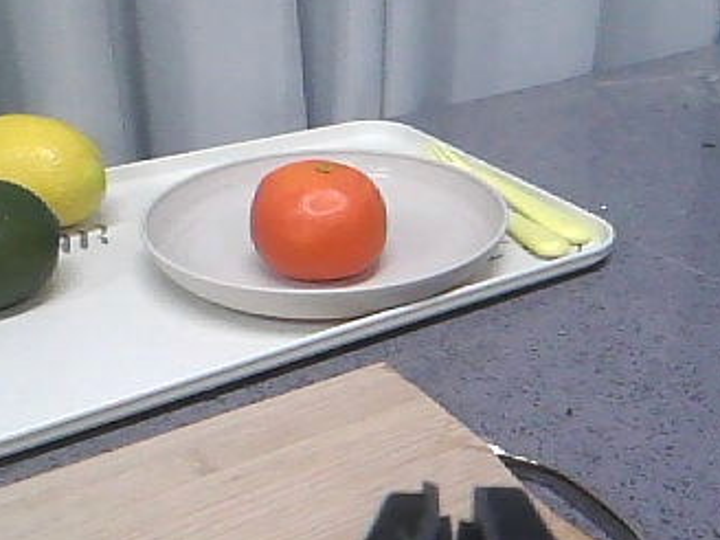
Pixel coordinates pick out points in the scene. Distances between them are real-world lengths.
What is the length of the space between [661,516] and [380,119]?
0.52m

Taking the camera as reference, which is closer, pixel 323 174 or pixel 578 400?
pixel 578 400

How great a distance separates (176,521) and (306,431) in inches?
2.64

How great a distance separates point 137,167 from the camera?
28.04 inches

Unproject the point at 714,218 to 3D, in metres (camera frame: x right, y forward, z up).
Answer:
(0.219, 0.652, 0.032)

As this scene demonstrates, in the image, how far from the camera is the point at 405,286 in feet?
1.70

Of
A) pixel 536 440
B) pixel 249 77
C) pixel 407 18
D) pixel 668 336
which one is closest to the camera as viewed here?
pixel 536 440

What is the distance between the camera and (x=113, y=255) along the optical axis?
24.16 inches

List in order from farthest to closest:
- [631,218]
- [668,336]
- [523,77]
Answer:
[523,77] > [631,218] > [668,336]

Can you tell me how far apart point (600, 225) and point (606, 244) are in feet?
0.08

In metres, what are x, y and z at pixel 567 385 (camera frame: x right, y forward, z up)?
(0.094, 0.482, -0.052)

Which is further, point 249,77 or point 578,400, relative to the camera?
point 249,77

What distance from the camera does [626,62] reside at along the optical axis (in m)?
1.02

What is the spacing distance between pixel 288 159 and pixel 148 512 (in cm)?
33.6

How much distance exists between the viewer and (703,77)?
93.1 centimetres

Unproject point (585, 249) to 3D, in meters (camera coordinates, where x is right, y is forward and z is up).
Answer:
(0.127, 0.600, 0.012)

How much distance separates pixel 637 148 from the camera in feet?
2.53

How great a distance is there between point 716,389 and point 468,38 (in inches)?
19.33

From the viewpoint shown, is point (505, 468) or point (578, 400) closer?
point (505, 468)

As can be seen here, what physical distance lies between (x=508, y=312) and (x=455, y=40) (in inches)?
15.69

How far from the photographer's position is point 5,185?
545 mm

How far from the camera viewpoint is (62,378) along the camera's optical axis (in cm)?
49.7

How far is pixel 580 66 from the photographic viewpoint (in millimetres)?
957
